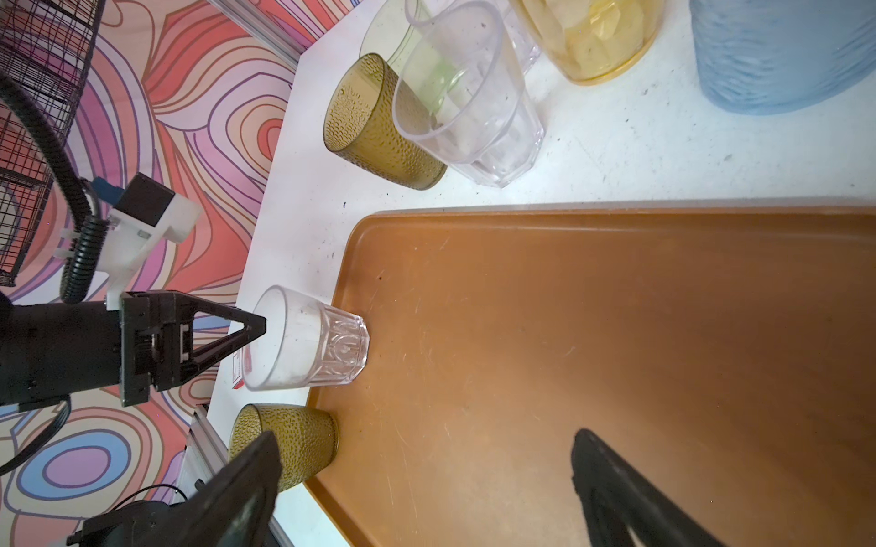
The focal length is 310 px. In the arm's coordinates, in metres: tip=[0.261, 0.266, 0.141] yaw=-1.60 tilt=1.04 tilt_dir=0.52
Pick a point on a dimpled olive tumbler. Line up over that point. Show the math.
Dimpled olive tumbler: at (360, 135)
Going straight down, the gripper lands at: (554, 421)
Error right in the image ~ -0.075 m
Error up in the image ~ 0.178 m
Image right, in the arm's axes = (cos(yaw), sin(yaw)) = (cos(-1.60), sin(-1.60)) = (-0.029, -1.000)
Image up, in the arm's axes = (-sin(yaw), cos(yaw)) = (1.000, -0.029)
Move = error right * image right + error up * image up = -0.075 * (-0.029, -1.000) + 0.178 * (1.000, -0.029) = (0.180, 0.070) m
Goal = tip + move = (0.261, 0.266) + (0.180, 0.070) = (0.441, 0.336) m
Length of the move = sqrt(0.180**2 + 0.070**2) = 0.193 m
Lined up before the move (within 0.02 m)? 0.193 >= 0.02, so no
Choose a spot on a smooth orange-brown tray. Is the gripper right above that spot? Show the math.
Smooth orange-brown tray: at (680, 331)
Going straight down, the gripper lands at: (554, 421)
Error right in the image ~ 0.068 m
Error up in the image ~ 0.041 m
Image right, in the arm's axes = (cos(yaw), sin(yaw)) = (cos(-1.60), sin(-1.60)) = (-0.029, -1.000)
Image up, in the arm's axes = (-sin(yaw), cos(yaw)) = (1.000, -0.029)
Move = error right * image right + error up * image up = 0.068 * (-0.029, -1.000) + 0.041 * (1.000, -0.029) = (0.039, -0.069) m
Goal = tip + move = (0.261, 0.266) + (0.039, -0.069) = (0.300, 0.197) m
Length of the move = sqrt(0.039**2 + (-0.069)**2) = 0.079 m
Lined up (within 0.02 m)? 0.079 >= 0.02, so no
